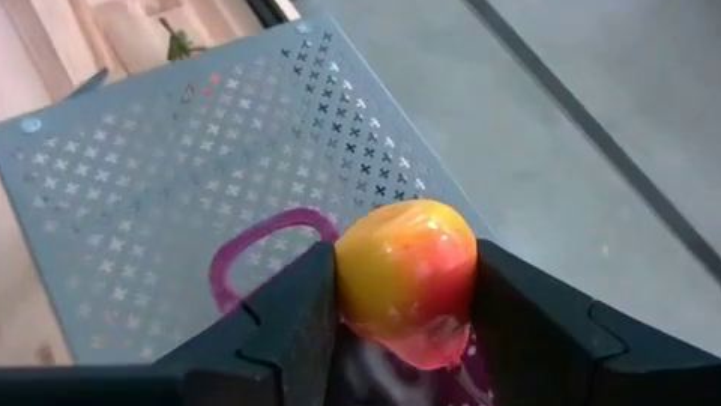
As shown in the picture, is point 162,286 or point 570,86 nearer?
point 162,286

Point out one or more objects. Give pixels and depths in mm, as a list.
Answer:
- small round orange-red toy fruit (404, 277): 89 mm

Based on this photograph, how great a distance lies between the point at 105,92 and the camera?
0.925 ft

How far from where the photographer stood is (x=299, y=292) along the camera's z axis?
0.263ft

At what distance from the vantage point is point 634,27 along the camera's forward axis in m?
1.860

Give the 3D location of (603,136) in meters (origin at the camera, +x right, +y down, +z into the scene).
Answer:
(0.802, -0.222, 1.598)

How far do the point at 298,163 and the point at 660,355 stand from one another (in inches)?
9.38

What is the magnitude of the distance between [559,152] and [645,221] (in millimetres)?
328

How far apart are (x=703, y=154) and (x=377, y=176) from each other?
1.796 m

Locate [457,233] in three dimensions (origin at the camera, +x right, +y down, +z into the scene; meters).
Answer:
(0.019, 0.006, 0.095)

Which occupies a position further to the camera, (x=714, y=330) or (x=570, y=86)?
(x=570, y=86)

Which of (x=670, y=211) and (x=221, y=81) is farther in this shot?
(x=670, y=211)

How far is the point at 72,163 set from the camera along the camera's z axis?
0.262 metres

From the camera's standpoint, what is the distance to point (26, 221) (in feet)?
0.806

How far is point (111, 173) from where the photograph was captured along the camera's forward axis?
0.263 metres

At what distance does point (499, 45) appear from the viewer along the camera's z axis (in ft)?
5.550

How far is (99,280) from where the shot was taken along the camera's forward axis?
0.240 m

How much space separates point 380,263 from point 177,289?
18.3 cm
